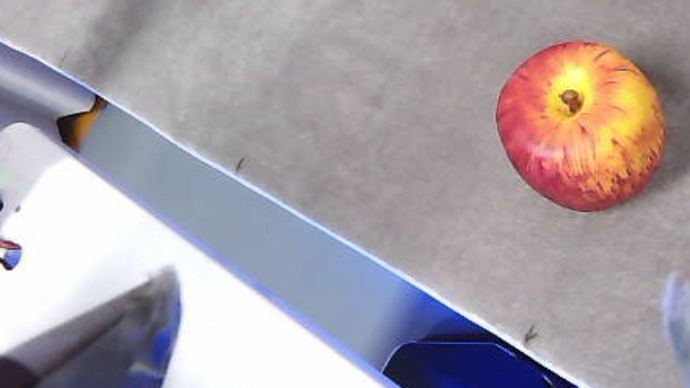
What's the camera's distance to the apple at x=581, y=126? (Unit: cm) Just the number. 29.0
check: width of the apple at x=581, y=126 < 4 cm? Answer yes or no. no
